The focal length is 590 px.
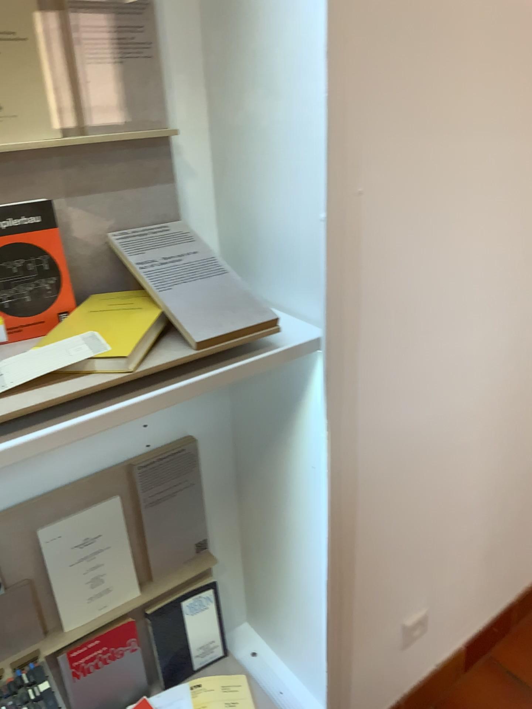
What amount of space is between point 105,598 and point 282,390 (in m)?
0.60

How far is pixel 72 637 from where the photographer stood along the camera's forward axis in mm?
1215

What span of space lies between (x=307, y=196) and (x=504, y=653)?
149 centimetres

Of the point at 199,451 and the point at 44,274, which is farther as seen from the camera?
the point at 199,451

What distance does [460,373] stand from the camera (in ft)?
3.73

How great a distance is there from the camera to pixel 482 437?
133cm

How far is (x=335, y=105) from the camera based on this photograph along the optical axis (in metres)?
0.81

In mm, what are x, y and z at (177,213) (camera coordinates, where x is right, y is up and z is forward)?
(-168, 257, 1133)

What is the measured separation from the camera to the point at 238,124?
3.40 ft

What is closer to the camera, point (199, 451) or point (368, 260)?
point (368, 260)

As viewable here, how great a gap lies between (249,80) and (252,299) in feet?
1.22

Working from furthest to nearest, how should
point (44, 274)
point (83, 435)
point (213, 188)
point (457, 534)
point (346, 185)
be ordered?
point (457, 534)
point (213, 188)
point (44, 274)
point (346, 185)
point (83, 435)

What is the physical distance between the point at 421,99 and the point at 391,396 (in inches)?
19.5

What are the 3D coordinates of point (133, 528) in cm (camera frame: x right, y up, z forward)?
(-29, -40, 128)

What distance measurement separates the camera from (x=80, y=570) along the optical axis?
47.7 inches

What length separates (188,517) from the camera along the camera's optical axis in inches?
53.9

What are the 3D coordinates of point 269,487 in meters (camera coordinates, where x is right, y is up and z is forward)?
(0.01, -0.31, 1.32)

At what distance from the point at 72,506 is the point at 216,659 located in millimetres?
644

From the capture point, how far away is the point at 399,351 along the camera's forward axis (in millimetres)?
1029

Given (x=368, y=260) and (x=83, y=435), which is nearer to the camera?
(x=83, y=435)

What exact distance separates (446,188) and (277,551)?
0.88m

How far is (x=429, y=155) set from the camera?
0.96 meters

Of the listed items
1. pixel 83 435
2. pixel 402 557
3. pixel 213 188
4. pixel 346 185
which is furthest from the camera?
pixel 402 557
